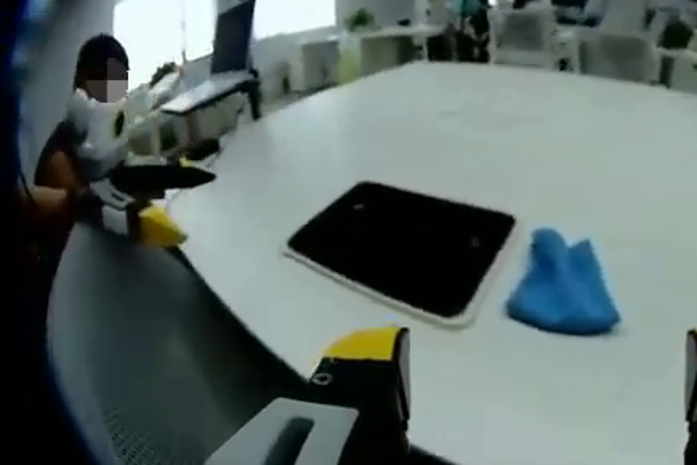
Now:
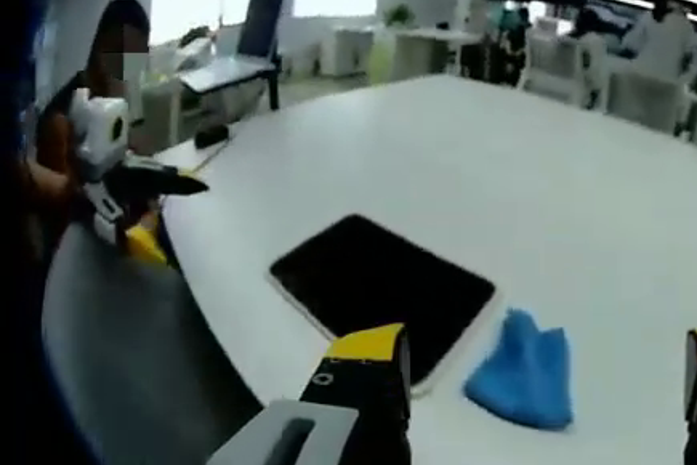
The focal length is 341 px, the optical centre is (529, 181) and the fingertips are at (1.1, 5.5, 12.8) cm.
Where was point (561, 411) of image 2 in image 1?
[605, 314]
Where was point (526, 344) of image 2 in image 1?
[558, 258]
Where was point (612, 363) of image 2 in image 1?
[641, 269]
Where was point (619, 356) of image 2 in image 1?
[646, 262]
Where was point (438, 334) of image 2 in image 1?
[467, 271]
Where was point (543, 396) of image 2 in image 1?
[584, 303]
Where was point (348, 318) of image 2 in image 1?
[375, 271]
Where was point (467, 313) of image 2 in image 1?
[491, 249]
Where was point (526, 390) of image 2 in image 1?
[566, 300]
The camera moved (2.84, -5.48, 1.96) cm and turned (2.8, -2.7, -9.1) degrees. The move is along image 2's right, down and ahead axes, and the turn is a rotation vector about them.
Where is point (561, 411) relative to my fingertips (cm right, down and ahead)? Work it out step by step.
Same point in image 1: (605, 314)
Lens distortion: too large to triangulate
Estimated depth ≈ 21.6 cm
Right of the camera ≈ 2.5 cm
Down from the camera ≈ 17.5 cm
From the fingertips = (right, down, depth) - fingertips = (2.5, 17.5, 21.6) - (1.1, 5.5, 12.8) = (1.4, 12.0, 8.8) cm
Between the fingers? no
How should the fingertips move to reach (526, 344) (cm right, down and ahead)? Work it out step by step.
Same point in image 1: (558, 258)
Lens distortion: too large to triangulate
Estimated depth ≈ 26.3 cm
Right of the camera ≈ -0.2 cm
Down from the camera ≈ 13.7 cm
From the fingertips = (right, down, depth) - fingertips = (-0.2, 13.7, 26.3) - (1.1, 5.5, 12.8) = (-1.3, 8.2, 13.5) cm
Between the fingers? no
